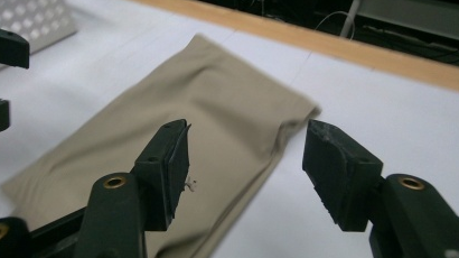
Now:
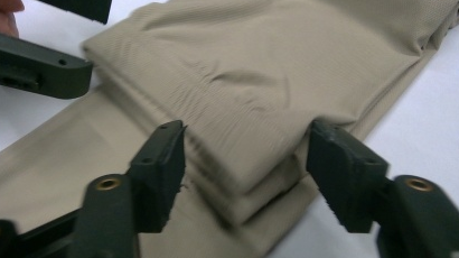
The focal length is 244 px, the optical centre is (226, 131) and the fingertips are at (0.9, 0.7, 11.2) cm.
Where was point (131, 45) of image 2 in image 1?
[36, 191]
